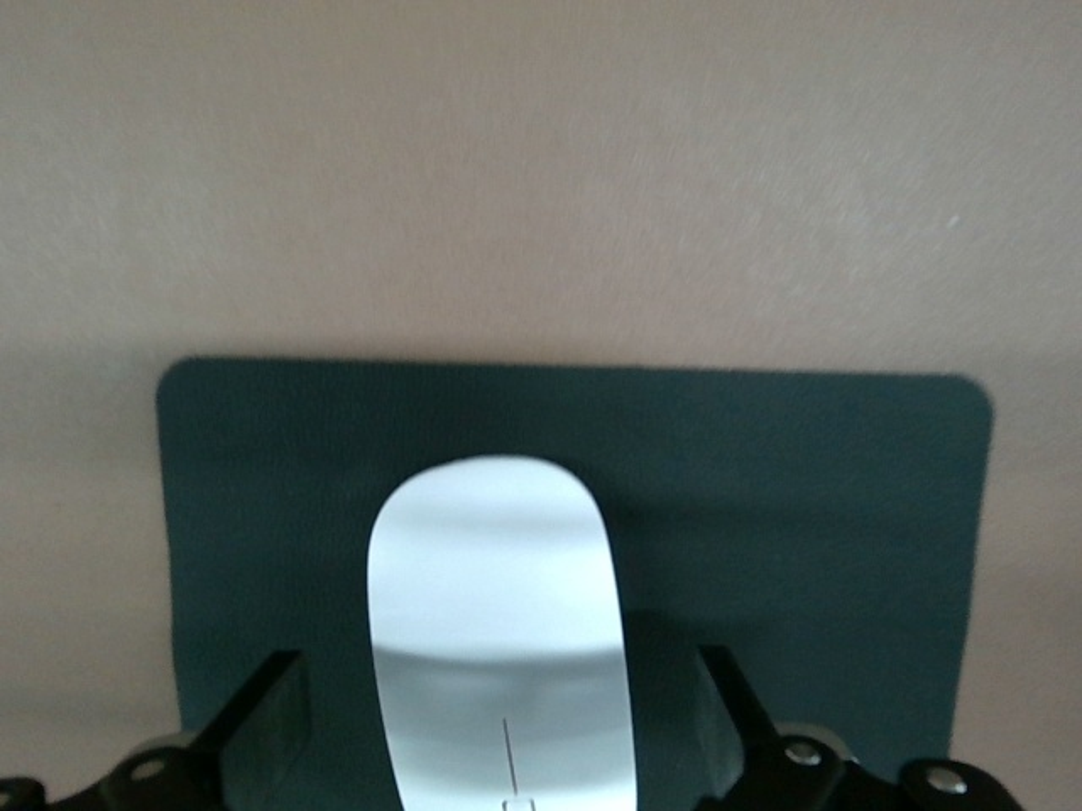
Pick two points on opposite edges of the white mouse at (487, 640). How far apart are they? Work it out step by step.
True size ≈ 6.0 cm
Opposite edges: (373, 652), (621, 627)
Size in the image = √((621 − 373)² + (652 − 627)²) = 249 px
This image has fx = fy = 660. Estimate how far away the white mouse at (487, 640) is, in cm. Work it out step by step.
Depth = focal length × true size ÷ size in the image = 660 × 6.0 ÷ 249 = 15.9 cm
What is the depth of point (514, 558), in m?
0.15
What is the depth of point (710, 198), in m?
0.15
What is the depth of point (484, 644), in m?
0.16
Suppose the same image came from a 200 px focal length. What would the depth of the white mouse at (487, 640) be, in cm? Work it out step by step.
Depth = focal length × true size ÷ size in the image = 200 × 6.0 ÷ 249 = 4.8 cm
